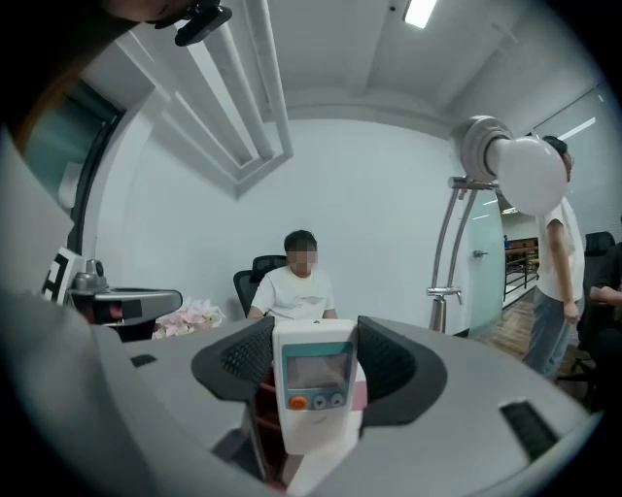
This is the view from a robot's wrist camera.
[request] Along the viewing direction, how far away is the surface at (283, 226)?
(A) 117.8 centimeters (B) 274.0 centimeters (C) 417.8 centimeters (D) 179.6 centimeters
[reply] A
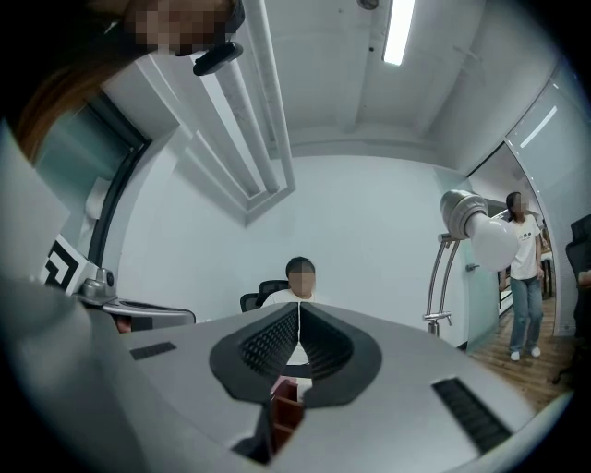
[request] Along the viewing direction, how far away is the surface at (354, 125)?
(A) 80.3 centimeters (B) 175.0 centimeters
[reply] B
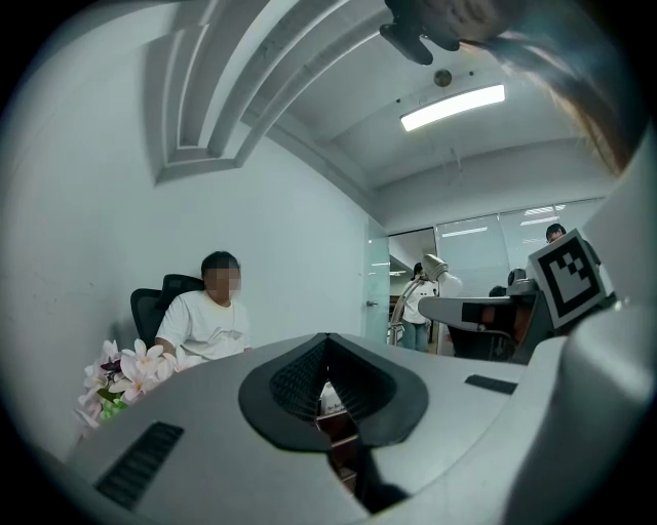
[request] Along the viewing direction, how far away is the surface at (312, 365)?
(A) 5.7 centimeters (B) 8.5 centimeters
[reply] B
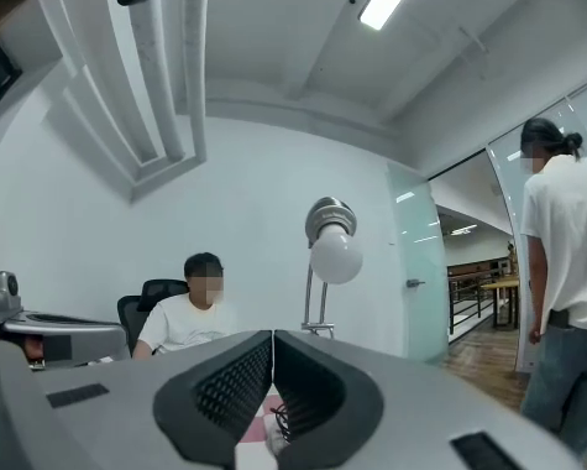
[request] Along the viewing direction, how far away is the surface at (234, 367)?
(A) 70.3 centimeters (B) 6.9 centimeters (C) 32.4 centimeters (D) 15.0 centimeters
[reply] B
